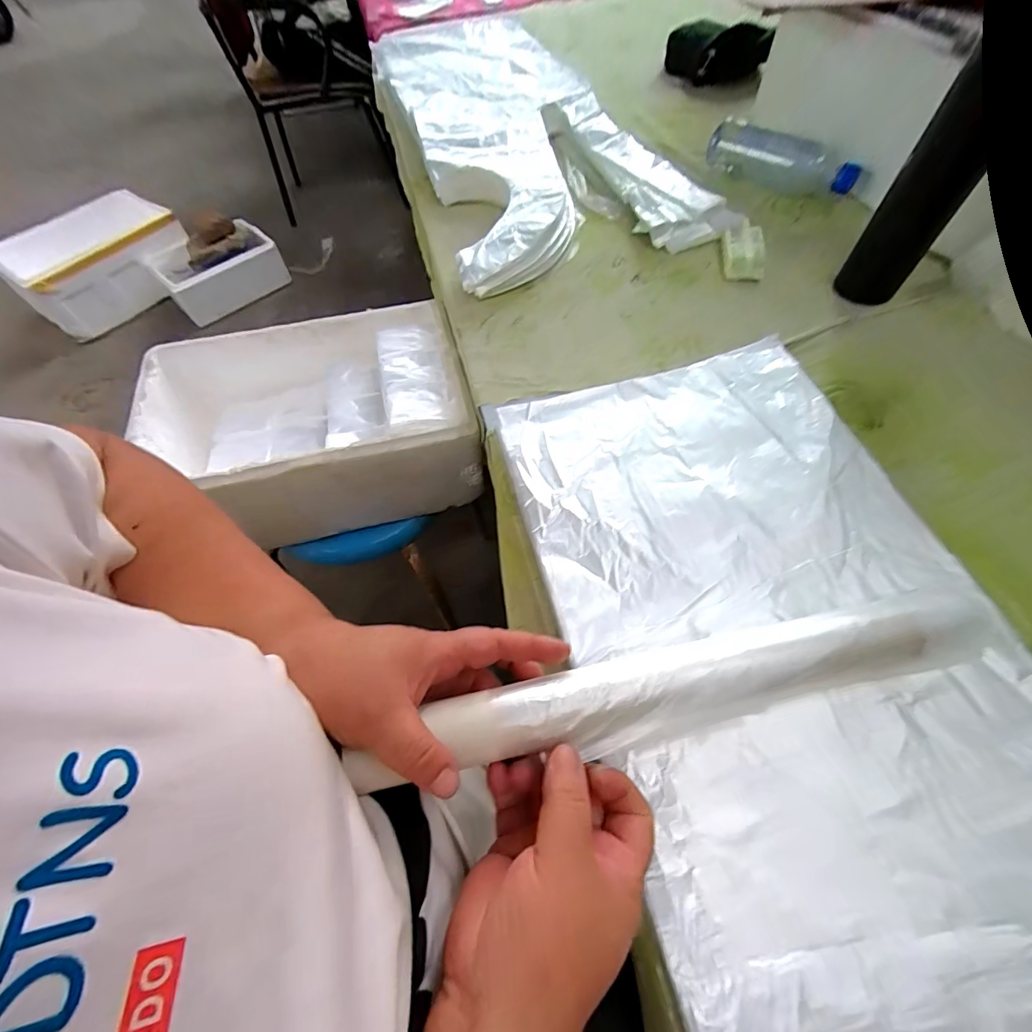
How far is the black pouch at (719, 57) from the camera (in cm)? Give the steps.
Edge pixels: (665, 51), (768, 56)
Physical size ≈ 19.4 cm
Size in the image = √((768 - 665)² + (56 - 51)²) = 103 px
Focal length ≈ 450 px
Distance from the camera = focal length × physical size / size in the image = 450 × 19.4 / 103 = 84.8 cm
